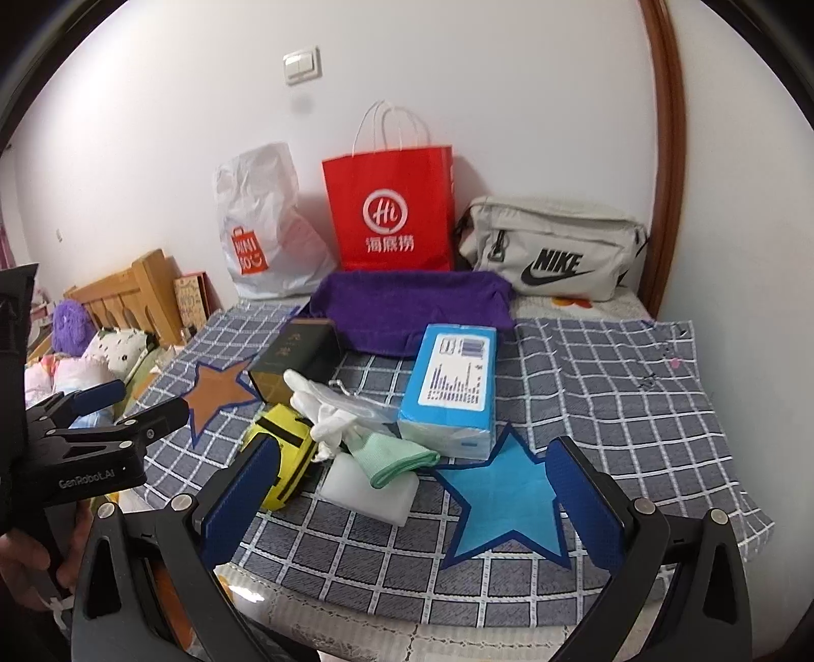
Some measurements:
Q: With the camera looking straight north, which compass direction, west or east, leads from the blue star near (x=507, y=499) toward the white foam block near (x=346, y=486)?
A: west
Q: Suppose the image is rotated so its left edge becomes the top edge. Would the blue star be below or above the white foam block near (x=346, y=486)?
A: below
